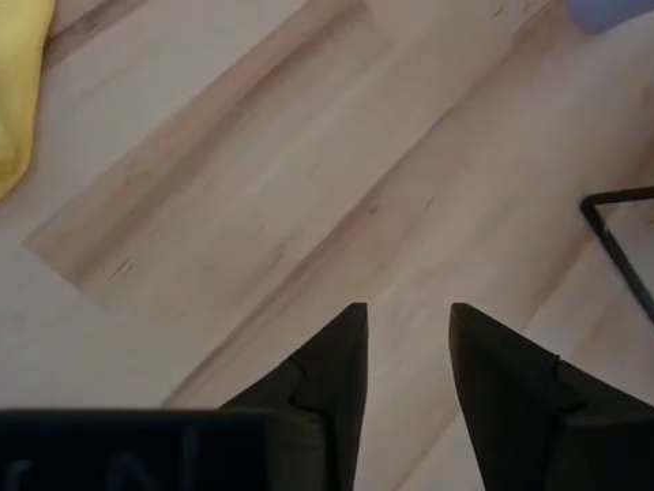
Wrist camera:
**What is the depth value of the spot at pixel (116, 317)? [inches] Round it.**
Approximately 8 in.

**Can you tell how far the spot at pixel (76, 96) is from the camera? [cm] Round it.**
The spot at pixel (76, 96) sits about 21 cm away.

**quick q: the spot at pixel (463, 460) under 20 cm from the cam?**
no

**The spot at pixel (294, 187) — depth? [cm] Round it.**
That's 24 cm.

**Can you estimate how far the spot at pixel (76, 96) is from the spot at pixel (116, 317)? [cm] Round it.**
Roughly 10 cm in a straight line.

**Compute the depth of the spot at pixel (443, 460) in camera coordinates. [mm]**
The camera is 272 mm from the spot at pixel (443, 460).

